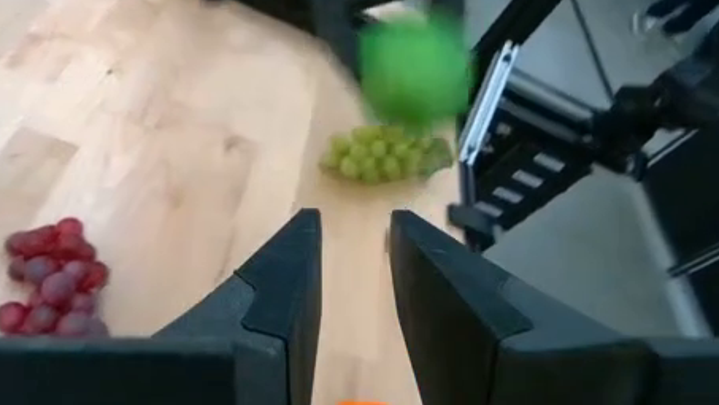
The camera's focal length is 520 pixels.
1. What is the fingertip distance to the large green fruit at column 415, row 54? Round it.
Roughly 4 in.
